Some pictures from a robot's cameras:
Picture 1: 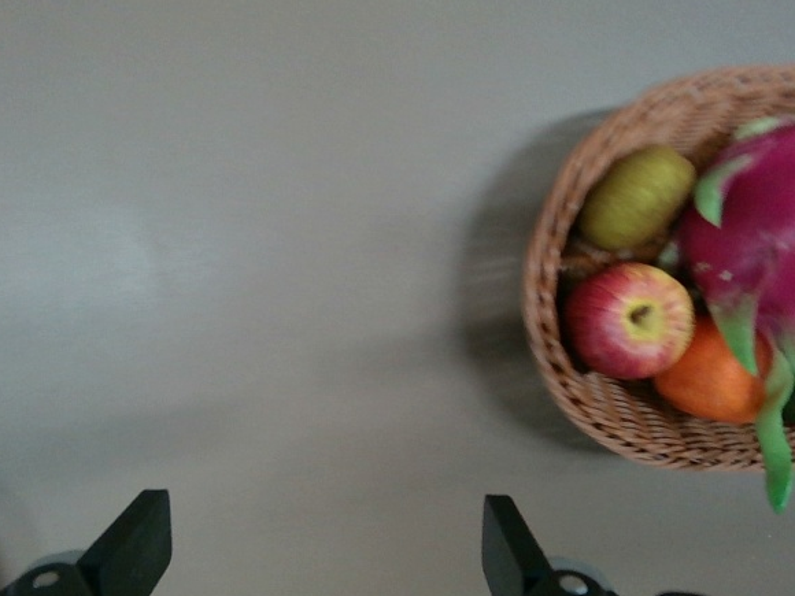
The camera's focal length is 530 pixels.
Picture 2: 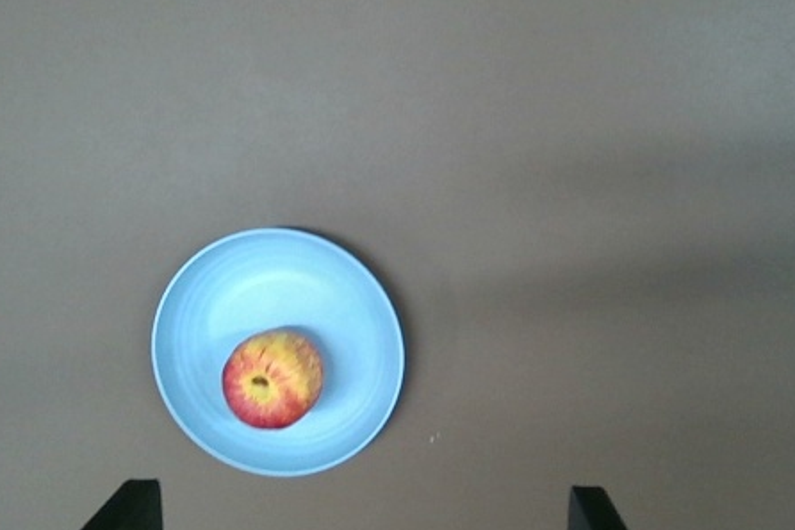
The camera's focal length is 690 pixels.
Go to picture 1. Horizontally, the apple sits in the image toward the right.
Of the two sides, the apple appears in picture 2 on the left.
